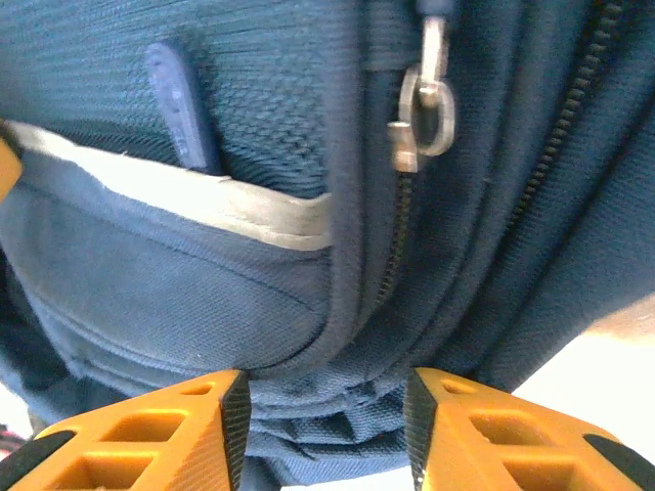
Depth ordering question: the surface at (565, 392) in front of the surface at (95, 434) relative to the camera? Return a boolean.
False
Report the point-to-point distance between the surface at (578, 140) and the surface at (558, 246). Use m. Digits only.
0.022
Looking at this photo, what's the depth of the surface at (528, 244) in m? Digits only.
0.082
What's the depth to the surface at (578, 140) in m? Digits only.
0.073
